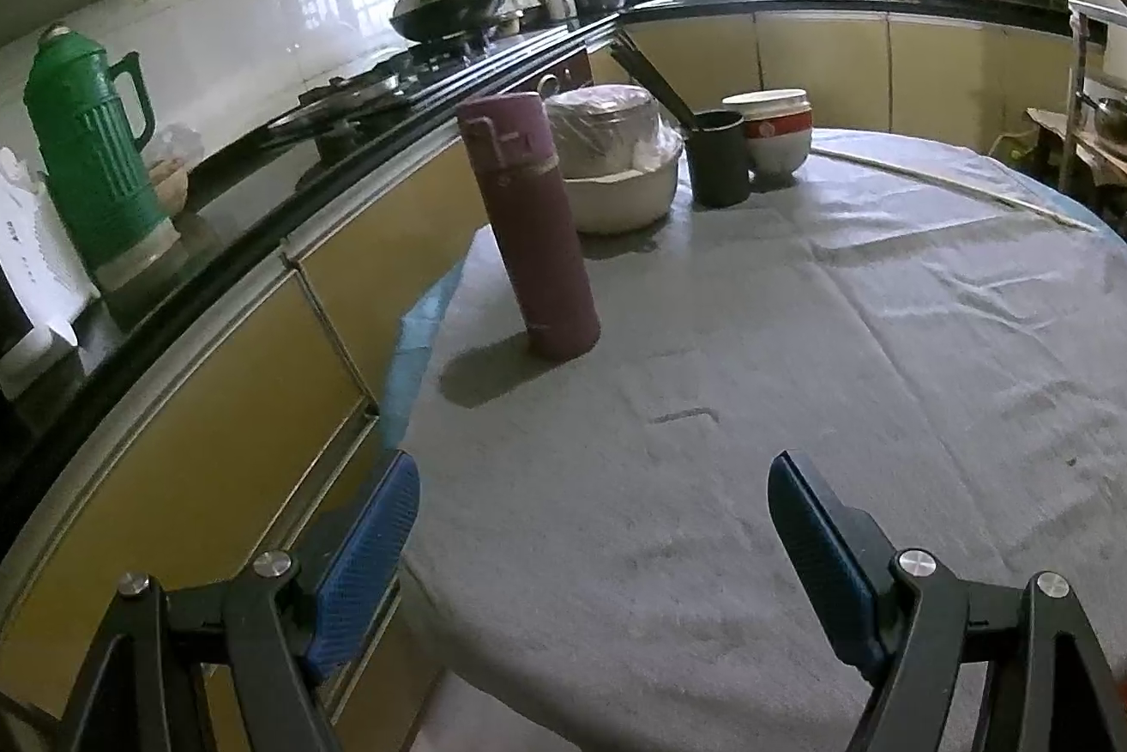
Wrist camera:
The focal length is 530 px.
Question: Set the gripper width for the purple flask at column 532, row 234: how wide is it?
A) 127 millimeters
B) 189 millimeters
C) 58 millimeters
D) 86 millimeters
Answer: C) 58 millimeters

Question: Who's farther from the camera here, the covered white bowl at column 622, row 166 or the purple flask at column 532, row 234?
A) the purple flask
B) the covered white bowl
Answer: B) the covered white bowl

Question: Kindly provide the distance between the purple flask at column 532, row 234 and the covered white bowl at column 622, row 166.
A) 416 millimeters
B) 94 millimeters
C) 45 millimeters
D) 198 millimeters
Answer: D) 198 millimeters

